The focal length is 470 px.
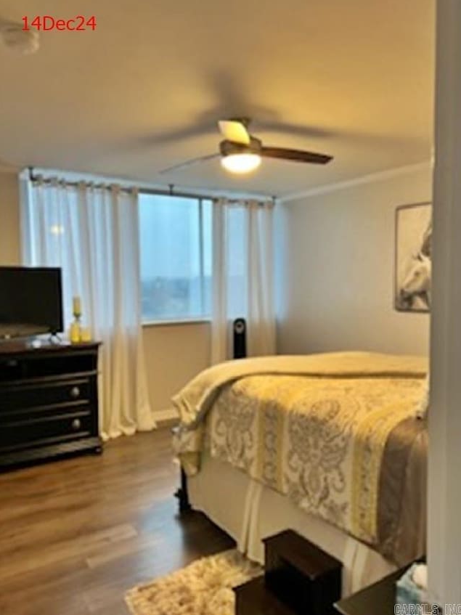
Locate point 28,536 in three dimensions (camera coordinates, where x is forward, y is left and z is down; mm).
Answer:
(2628, 1119, 1267)

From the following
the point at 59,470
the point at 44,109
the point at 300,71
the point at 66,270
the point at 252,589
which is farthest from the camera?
the point at 66,270

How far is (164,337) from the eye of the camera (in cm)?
492

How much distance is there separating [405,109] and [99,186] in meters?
2.73

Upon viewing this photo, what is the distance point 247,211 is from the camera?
5265 mm

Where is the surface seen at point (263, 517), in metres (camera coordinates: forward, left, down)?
(2.30, -0.16, 1.02)

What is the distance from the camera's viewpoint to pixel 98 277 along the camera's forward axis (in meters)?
4.34

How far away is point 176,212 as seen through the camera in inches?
197

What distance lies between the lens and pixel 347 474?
5.89ft

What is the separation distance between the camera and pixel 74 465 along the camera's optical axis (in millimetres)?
3655

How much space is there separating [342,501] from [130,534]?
4.51 ft

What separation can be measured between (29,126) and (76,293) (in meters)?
1.63

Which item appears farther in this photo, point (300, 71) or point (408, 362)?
point (408, 362)

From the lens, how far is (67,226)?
4177mm

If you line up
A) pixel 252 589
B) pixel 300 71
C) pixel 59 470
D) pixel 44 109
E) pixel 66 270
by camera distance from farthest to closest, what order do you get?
pixel 66 270, pixel 59 470, pixel 44 109, pixel 300 71, pixel 252 589

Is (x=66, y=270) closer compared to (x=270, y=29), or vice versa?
(x=270, y=29)

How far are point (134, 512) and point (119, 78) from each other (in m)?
2.42

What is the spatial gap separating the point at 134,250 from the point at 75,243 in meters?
0.55

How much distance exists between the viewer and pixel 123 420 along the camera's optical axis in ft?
14.7

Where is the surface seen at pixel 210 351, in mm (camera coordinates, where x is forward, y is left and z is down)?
(5176, 222, 483)

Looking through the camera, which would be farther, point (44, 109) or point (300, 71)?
point (44, 109)

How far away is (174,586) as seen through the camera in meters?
2.16

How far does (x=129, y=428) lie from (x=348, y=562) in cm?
300
